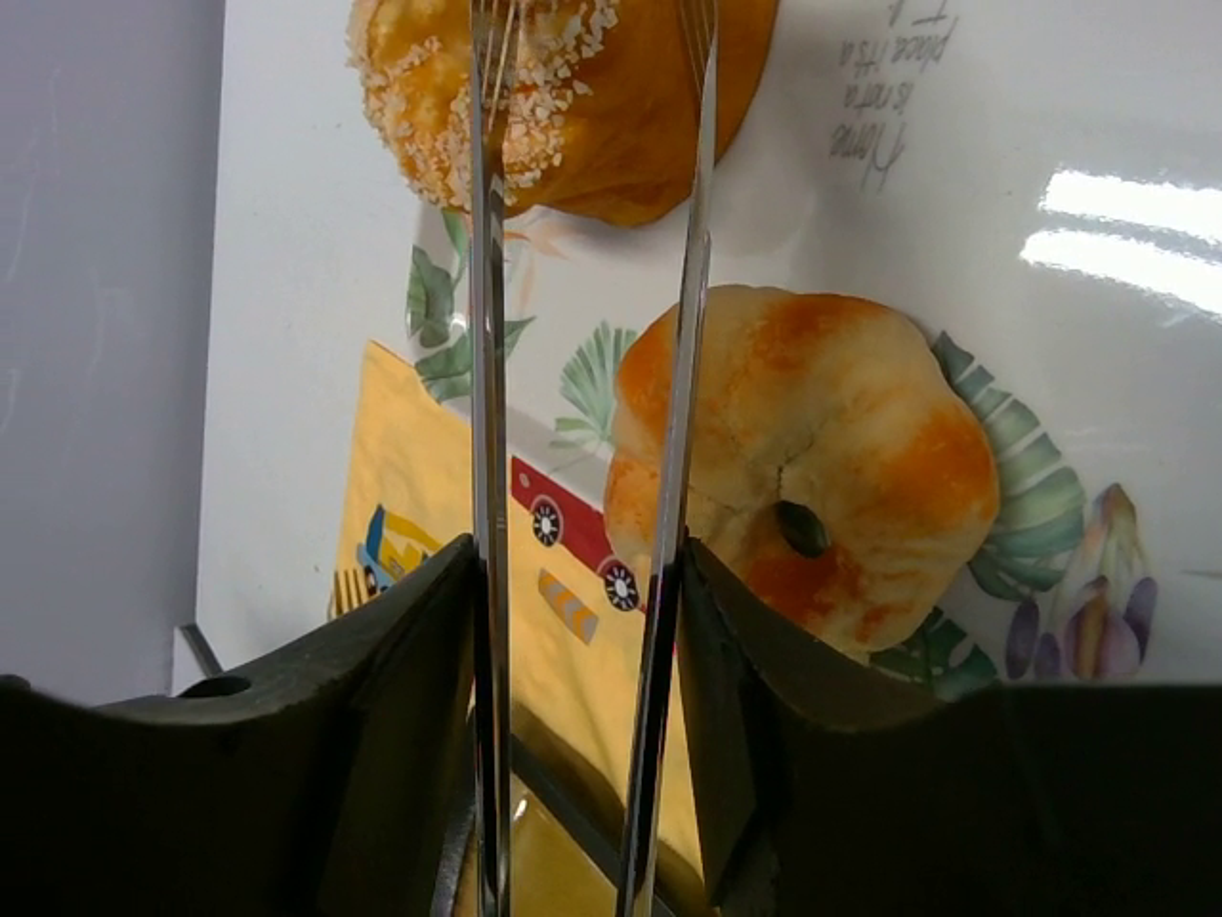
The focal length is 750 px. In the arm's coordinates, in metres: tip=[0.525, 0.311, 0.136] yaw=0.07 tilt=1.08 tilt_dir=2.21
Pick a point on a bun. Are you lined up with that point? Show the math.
Bun: at (821, 459)
Going straight down, the gripper lands at: (840, 515)
Gap right in the picture ≈ 0.015 m (as if seen from straight overhead; perspective puts the point's pixel left of the landing spot)
Gap up in the picture ≈ 0.018 m
Picture right, in the arm's axes = (cos(yaw), sin(yaw)) = (cos(0.07), sin(0.07)) = (0.998, 0.070)
Picture up, in the arm's axes = (-sin(yaw), cos(yaw)) = (-0.070, 0.998)
Move = gap right × picture right + gap up × picture up = 0.015 × (0.998, 0.070) + 0.018 × (-0.070, 0.998) = (0.014, 0.019) m
Target = tip + move = (0.525, 0.311) + (0.014, 0.019) = (0.539, 0.330) m
Length of the move = √(0.014² + 0.019²) = 0.024 m
Lined up (within 0.02 m)? 0.024 ≥ 0.02, so no
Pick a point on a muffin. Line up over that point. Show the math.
Muffin: at (573, 96)
Going straight down, the gripper lands at: (840, 515)
Gap right in the picture ≈ -0.041 m
Gap up in the picture ≈ 0.113 m
Picture right, in the arm's axes = (cos(yaw), sin(yaw)) = (cos(0.07), sin(0.07)) = (0.998, 0.070)
Picture up, in the arm's axes = (-sin(yaw), cos(yaw)) = (-0.070, 0.998)
Move = gap right × picture right + gap up × picture up = -0.041 × (0.998, 0.070) + 0.113 × (-0.070, 0.998) = (-0.049, 0.110) m
Target = tip + move = (0.525, 0.311) + (-0.049, 0.110) = (0.476, 0.421) m
Length of the move = √((-0.049)² + 0.110²) = 0.120 m
Already lined up (within 0.02 m)? 0.120 ≥ 0.02, so no
